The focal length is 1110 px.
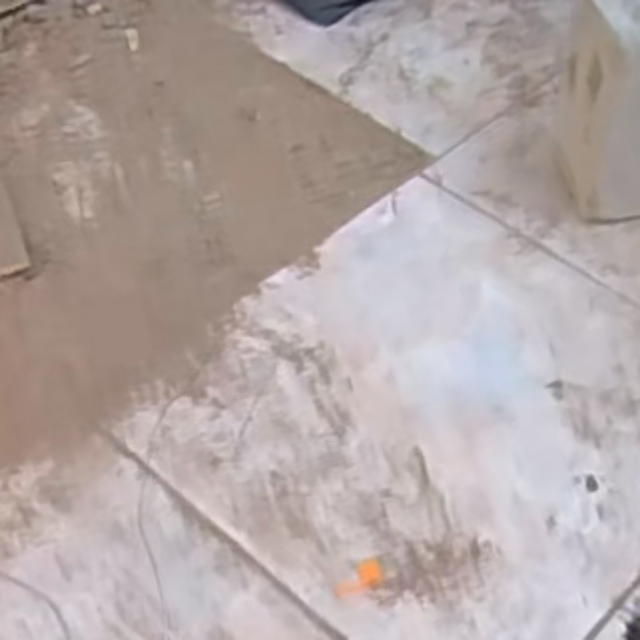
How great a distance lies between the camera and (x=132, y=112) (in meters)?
1.139

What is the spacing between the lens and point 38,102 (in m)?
1.148

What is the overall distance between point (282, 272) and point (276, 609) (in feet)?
1.060

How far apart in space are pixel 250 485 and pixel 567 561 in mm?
238

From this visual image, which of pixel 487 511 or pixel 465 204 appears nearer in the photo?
pixel 487 511

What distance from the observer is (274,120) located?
1.139 m

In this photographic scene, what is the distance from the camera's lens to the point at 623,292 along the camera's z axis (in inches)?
38.22

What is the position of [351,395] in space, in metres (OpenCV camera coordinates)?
(0.026, 0.061, 0.886)

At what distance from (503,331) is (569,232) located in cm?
14.2

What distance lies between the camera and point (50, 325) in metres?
0.932

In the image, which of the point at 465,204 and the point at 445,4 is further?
the point at 445,4

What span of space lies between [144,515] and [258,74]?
553 mm

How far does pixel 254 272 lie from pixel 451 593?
0.346 m

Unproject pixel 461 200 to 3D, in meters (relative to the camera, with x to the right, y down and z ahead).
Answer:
(0.133, -0.112, 1.041)

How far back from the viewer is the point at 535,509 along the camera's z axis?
817mm

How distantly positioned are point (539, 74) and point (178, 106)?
1.257 feet

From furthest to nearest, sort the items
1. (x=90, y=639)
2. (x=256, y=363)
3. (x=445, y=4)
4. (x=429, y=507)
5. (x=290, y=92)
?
(x=445, y=4) → (x=290, y=92) → (x=256, y=363) → (x=429, y=507) → (x=90, y=639)

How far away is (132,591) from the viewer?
0.767 meters

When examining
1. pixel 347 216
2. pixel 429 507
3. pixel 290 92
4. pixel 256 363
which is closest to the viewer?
pixel 429 507

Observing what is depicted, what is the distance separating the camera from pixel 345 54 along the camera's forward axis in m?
1.208

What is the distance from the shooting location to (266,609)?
759mm

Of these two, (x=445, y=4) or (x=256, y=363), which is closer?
(x=256, y=363)

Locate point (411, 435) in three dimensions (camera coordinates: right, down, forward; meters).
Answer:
(0.071, 0.090, 0.860)
